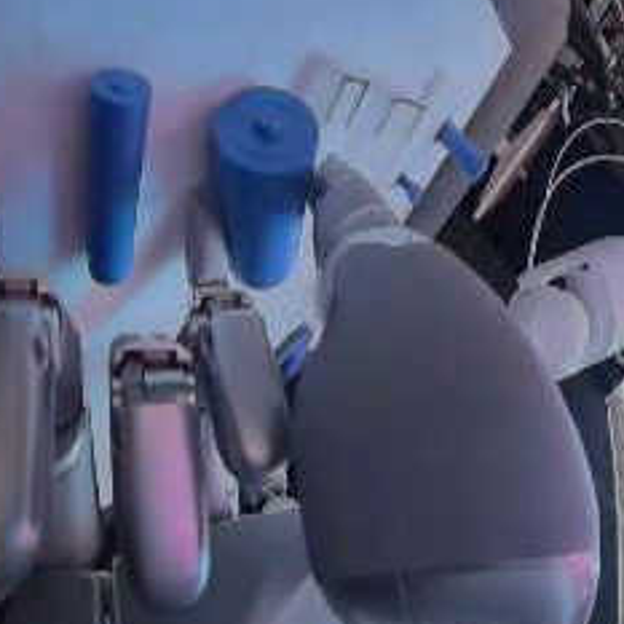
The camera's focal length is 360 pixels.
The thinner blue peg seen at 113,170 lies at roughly 76 millimeters from the camera.
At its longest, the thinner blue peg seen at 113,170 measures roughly 48 millimeters.
